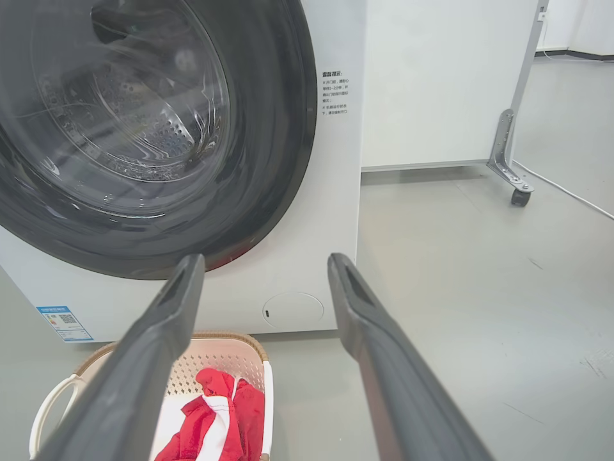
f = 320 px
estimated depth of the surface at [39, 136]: 40.5 centimeters
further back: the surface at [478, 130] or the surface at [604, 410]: the surface at [478, 130]
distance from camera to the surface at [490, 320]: 66.6 centimeters
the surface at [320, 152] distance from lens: 43.3 centimeters
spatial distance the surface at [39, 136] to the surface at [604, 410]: 95.1 centimeters
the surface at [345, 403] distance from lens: 53.2 centimeters
